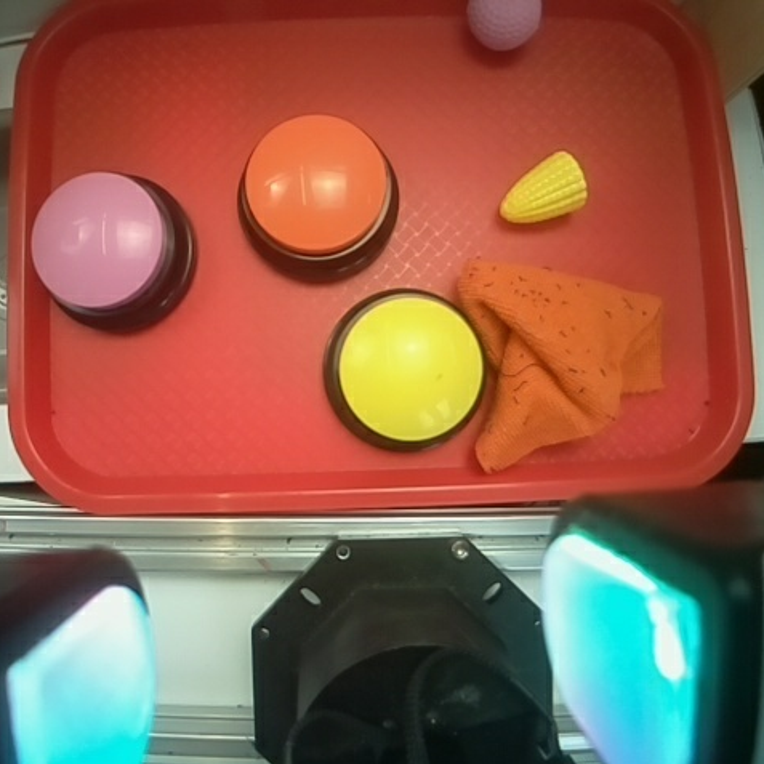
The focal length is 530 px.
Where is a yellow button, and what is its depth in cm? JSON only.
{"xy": [410, 369], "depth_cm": 25.9}
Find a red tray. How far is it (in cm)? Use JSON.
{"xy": [237, 450], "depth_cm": 28.8}
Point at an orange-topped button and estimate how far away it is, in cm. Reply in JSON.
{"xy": [319, 183], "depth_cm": 25.9}
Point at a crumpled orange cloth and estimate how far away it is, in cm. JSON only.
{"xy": [564, 357], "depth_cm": 25.4}
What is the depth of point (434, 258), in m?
0.296
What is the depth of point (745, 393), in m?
0.283
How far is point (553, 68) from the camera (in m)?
0.305
